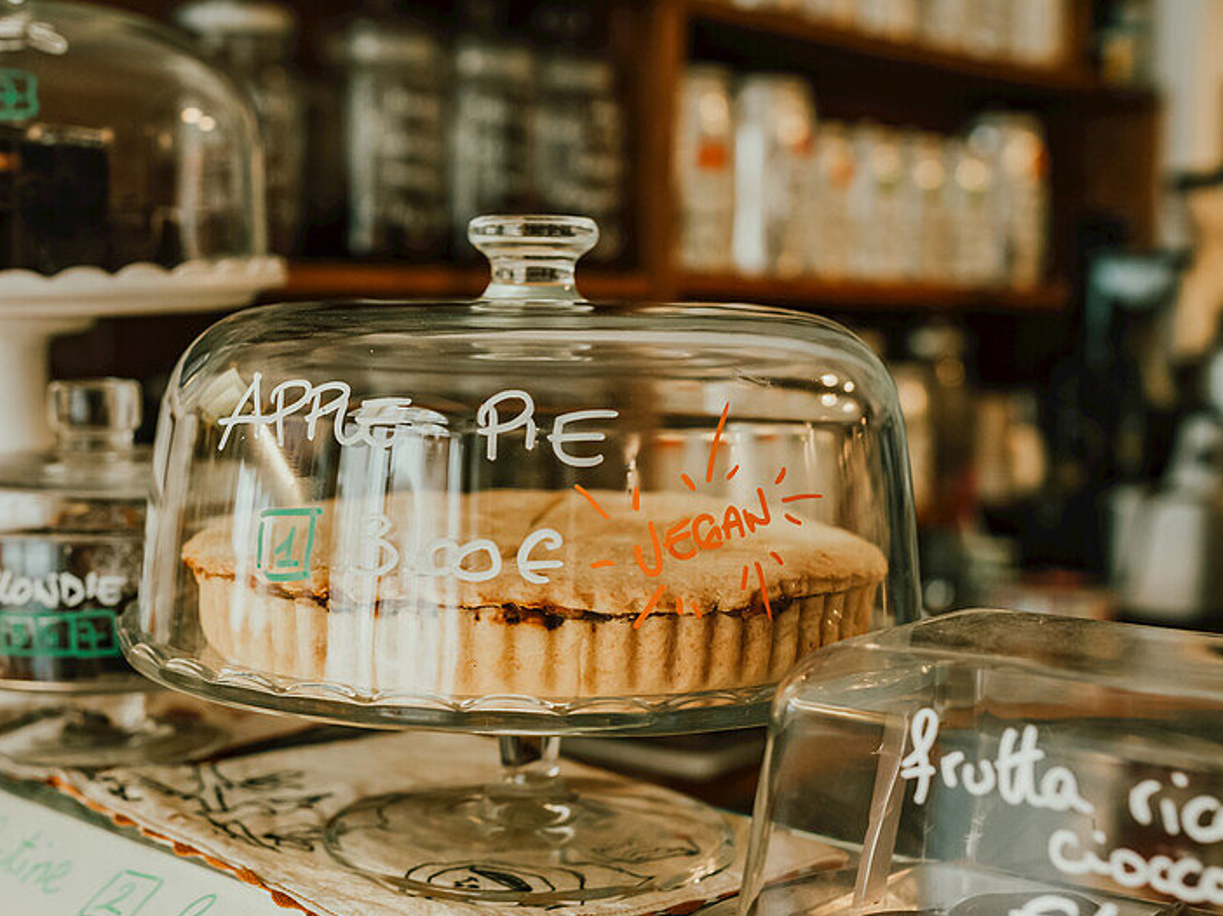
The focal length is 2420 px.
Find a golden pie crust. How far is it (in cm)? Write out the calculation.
Location: (528, 617)
Opposite edges: (201, 599), (878, 587)
Span in pixels = √((878 - 201)² + (599 - 587)²) = 677 px
True span ≈ 23.9 cm
Depth = focal length · true span / span in pixels = 2420 · 23.9 / 677 = 85.4 cm
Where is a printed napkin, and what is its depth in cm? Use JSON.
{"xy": [290, 819], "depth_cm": 96.0}
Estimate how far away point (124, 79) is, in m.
1.154
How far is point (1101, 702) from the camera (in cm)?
73.3
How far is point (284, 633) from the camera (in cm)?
86.9
